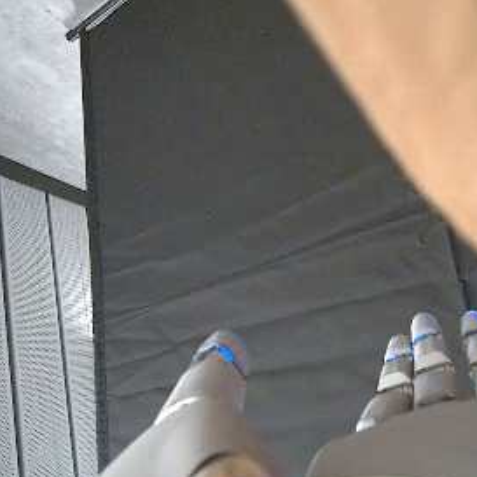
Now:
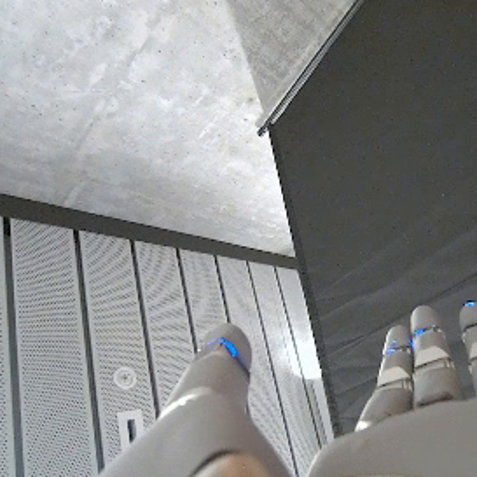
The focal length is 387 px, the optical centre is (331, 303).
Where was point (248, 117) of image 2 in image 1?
[53, 10]
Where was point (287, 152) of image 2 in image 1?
[97, 72]
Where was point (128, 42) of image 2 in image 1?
out of view
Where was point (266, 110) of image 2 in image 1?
[80, 11]
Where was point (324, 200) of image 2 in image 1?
[131, 141]
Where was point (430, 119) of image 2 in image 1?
[255, 88]
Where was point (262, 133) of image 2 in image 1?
[72, 38]
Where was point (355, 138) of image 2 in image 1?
[177, 82]
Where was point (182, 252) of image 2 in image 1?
out of view
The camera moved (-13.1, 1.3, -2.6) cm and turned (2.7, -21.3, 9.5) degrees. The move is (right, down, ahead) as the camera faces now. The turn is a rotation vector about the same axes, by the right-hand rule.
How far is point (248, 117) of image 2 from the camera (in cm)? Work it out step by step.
Match in image 1: (53, 10)
Lens distortion: small, but non-square pixels can throw off triangulation
Depth by eye ≈ 127.3 cm
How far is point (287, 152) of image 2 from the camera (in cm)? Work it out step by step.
Match in image 1: (97, 72)
Lens distortion: small, but non-square pixels can throw off triangulation
Depth by eye ≈ 119.9 cm
